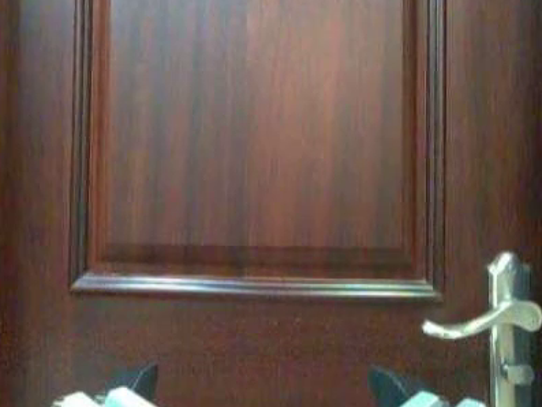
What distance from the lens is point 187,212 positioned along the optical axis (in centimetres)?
54.3

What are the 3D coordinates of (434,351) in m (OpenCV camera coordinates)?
(0.189, 0.129, 0.521)

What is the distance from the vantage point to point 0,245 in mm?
546

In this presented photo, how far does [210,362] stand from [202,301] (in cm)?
5.7

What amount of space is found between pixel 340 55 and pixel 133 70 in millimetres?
256

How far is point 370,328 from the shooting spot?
1.724 ft

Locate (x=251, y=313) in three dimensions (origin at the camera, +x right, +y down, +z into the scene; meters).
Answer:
(-0.024, 0.100, 0.532)

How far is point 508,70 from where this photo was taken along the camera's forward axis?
0.533 metres

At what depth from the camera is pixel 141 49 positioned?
0.555 metres

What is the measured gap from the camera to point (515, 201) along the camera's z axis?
1.725 feet

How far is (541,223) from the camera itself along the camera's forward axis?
523 mm

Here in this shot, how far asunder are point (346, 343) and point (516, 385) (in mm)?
190

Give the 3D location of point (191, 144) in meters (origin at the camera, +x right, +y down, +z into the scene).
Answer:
(-0.099, -0.055, 0.547)

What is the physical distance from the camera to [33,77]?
55.5 centimetres

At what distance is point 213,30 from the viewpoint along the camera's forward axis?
0.552m

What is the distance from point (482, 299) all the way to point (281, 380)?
9.53 inches

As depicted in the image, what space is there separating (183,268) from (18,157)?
240mm

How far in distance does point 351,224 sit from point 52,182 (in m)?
0.375
